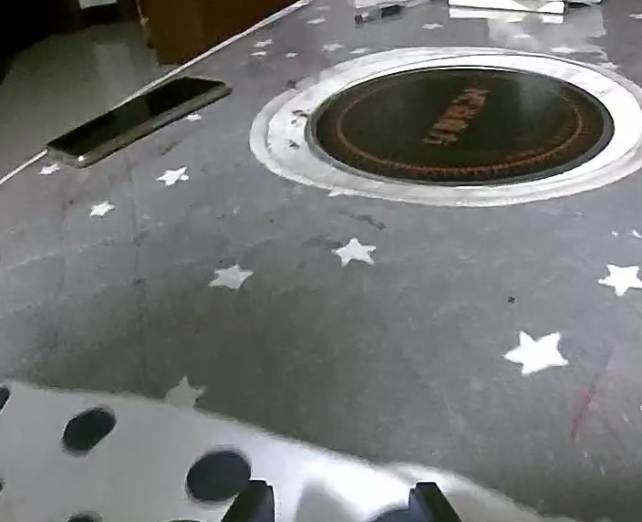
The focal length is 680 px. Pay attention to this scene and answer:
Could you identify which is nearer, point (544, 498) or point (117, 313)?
point (544, 498)

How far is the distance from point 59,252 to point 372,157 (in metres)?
0.224

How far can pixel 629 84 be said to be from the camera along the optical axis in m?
0.536

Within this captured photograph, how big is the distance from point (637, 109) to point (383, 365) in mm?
341

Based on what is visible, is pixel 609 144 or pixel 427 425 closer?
pixel 427 425

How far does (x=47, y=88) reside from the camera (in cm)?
319.9

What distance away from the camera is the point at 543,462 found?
23.8cm

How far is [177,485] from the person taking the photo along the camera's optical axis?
0.194 m

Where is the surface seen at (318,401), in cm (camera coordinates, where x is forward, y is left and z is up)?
(28.3, 0.1, -5.9)

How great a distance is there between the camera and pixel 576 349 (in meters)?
0.285

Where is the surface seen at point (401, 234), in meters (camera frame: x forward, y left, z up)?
(0.380, -0.045, 0.015)

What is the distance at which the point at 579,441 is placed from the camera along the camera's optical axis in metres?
0.244

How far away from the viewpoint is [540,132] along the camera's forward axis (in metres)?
0.481

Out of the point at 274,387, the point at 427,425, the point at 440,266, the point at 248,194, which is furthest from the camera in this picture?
the point at 248,194

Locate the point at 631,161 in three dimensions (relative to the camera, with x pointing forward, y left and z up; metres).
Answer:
(0.422, -0.208, 0.071)

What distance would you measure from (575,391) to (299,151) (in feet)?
0.956

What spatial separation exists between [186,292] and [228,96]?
1.006 ft

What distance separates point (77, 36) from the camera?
13.374ft

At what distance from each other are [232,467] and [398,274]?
0.575 feet

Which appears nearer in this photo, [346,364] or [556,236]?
[346,364]

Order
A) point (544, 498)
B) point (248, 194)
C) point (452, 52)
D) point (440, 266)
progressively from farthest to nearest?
point (452, 52) → point (248, 194) → point (440, 266) → point (544, 498)

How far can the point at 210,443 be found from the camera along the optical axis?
21.4 centimetres

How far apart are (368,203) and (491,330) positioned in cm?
13.7
